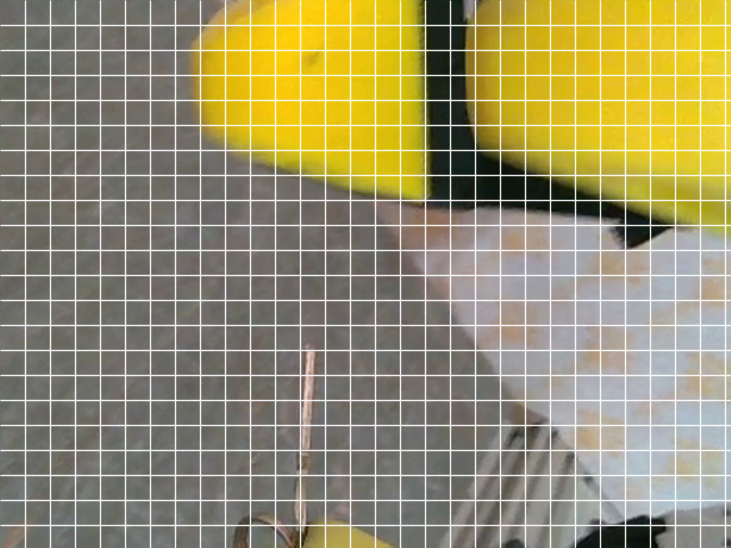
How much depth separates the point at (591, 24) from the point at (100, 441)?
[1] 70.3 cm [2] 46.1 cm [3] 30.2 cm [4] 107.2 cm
3
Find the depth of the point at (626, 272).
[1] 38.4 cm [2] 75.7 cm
2
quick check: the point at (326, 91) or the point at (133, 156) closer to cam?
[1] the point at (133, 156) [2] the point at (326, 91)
2
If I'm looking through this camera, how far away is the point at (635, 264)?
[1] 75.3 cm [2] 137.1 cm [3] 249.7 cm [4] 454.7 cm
1
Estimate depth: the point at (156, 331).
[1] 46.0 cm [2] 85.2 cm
1
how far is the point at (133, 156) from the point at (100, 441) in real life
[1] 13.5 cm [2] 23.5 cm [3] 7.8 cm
2
